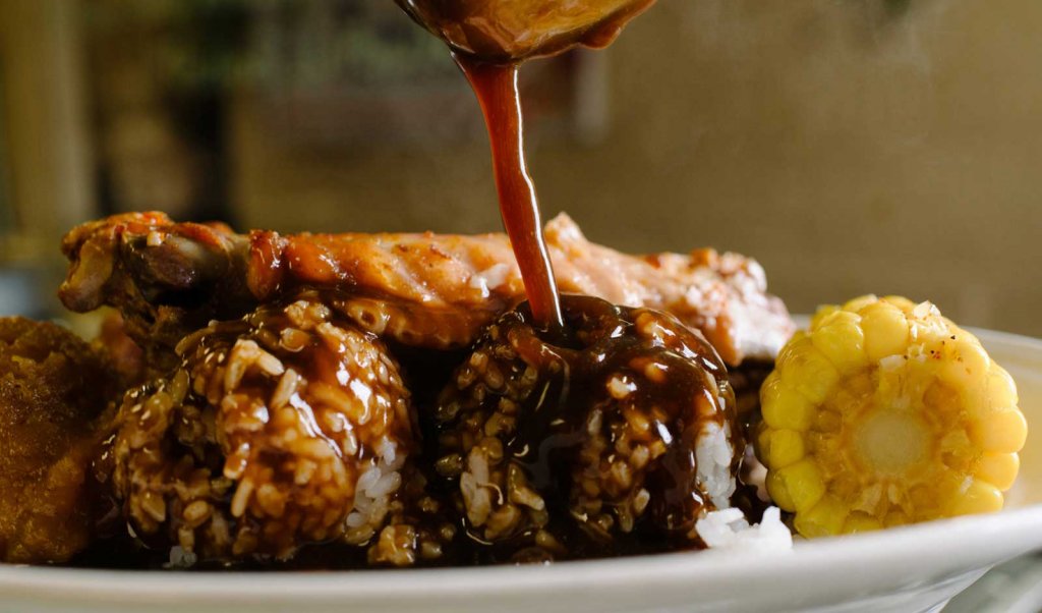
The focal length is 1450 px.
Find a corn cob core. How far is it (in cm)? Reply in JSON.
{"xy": [885, 420], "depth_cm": 26.9}
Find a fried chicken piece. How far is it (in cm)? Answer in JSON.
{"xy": [398, 280], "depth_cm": 27.5}
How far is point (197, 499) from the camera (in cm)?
24.7
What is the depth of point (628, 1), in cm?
25.8
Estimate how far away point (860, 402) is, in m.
0.272
